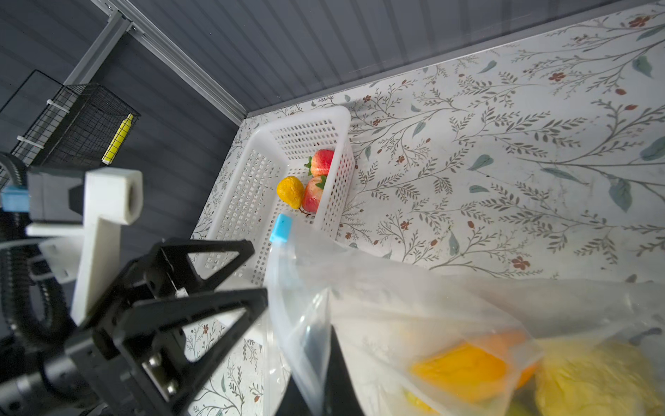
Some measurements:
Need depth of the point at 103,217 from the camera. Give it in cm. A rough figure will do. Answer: The point at 103,217 sits about 13 centimeters away.
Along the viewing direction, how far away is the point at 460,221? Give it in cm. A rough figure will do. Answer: The point at 460,221 sits about 33 centimeters away.
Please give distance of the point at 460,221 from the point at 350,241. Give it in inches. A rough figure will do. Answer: Around 6 inches, point to point.
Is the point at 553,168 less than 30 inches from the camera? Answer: yes
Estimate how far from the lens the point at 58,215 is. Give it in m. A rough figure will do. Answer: Its depth is about 0.13 meters.
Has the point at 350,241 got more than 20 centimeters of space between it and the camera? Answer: yes
